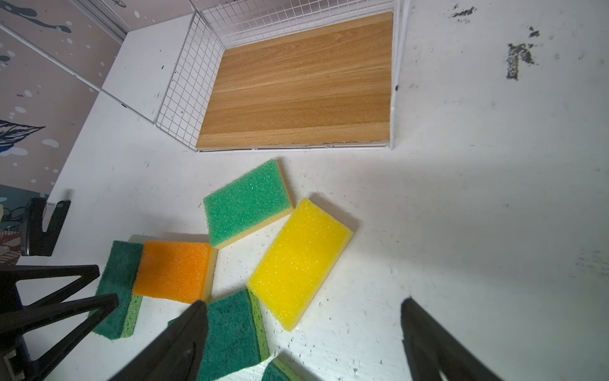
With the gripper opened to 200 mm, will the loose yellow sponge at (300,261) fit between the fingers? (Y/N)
Y
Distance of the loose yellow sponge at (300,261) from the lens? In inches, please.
Approximately 9.1 in
